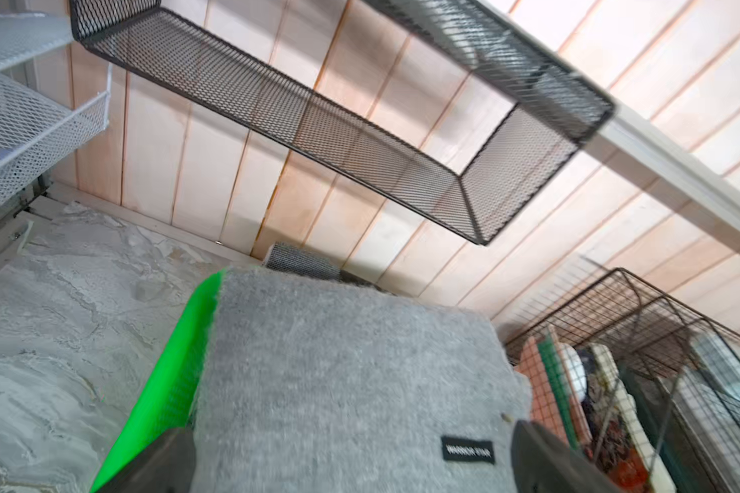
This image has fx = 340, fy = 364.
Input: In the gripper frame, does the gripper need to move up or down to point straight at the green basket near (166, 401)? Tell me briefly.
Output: Shift down.
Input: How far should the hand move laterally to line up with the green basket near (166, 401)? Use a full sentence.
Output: The lateral offset of the green basket near (166, 401) from the gripper fingertips is 14.3 cm to the left.
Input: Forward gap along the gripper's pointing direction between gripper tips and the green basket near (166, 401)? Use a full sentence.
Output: Along the gripper's pointing direction, the green basket near (166, 401) lies ahead of the fingertips by 11.7 cm.
